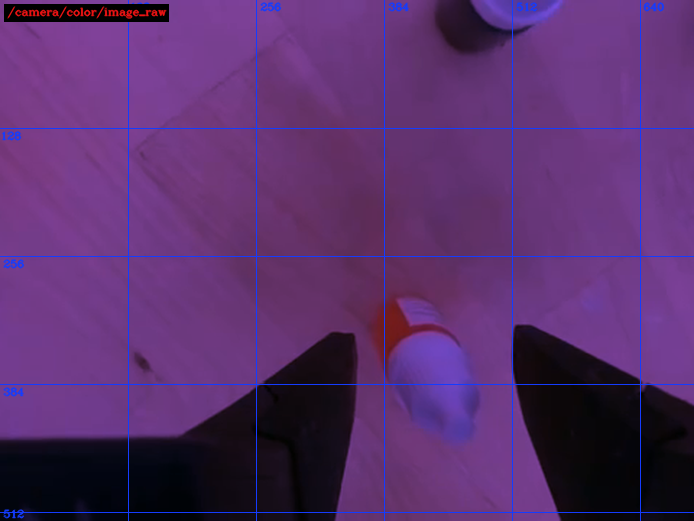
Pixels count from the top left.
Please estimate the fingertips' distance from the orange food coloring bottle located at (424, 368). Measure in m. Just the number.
0.016

